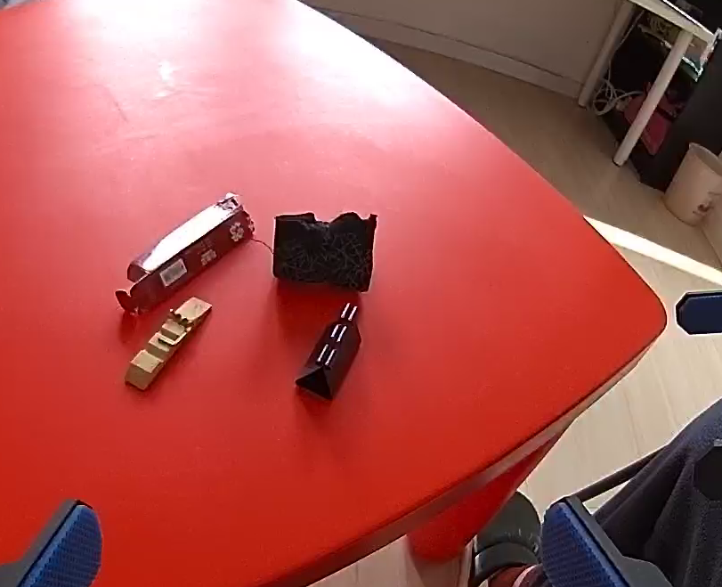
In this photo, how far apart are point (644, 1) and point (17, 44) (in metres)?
1.572

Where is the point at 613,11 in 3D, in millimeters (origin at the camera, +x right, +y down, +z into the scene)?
(1008, -1142, 1809)

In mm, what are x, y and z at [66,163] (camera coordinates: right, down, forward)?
(-199, -95, 332)

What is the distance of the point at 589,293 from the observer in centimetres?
35.8

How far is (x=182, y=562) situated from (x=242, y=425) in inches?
2.65

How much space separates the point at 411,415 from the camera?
25.4 cm

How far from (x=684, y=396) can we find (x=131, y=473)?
117.0 cm

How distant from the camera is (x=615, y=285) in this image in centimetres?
37.4

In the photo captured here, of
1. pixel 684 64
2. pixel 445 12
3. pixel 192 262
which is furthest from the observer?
pixel 445 12

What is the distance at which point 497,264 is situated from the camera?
35.2cm

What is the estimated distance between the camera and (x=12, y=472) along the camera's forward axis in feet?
0.607

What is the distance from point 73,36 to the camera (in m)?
0.485

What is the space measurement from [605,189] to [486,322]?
150.1cm

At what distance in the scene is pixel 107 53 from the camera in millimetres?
463

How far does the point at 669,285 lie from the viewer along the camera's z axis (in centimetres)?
131.8

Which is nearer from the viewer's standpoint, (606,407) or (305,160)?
(305,160)

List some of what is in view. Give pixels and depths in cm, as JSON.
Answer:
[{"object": "small black triangular box", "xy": [331, 354], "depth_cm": 24.0}, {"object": "crumpled black wrapper", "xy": [325, 251], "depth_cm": 28.4}, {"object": "long dark red box", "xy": [187, 253], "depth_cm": 27.7}, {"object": "flattened gold carton", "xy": [166, 345], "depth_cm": 24.1}, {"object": "red table", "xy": [227, 110], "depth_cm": 41.7}]

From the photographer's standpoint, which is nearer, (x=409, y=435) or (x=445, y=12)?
(x=409, y=435)
